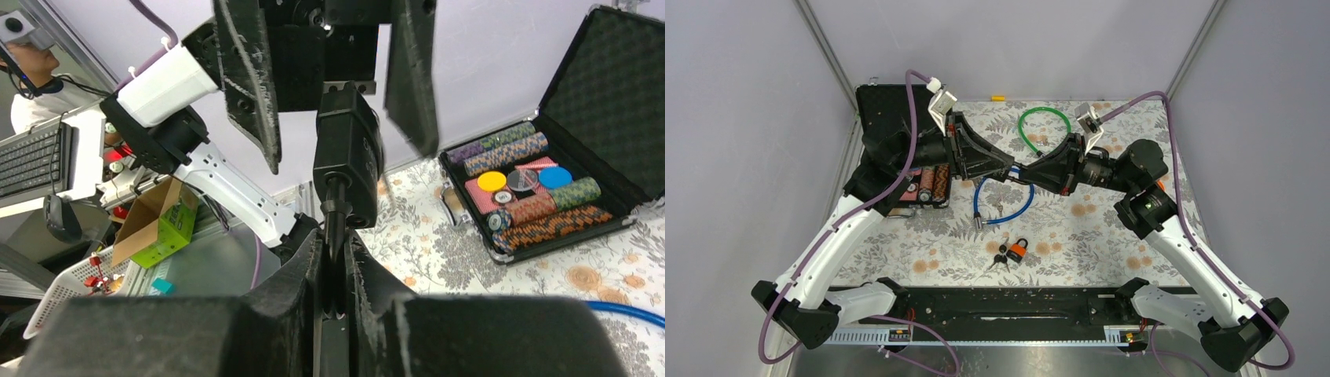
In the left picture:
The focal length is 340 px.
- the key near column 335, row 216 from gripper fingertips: 0.015 meters.
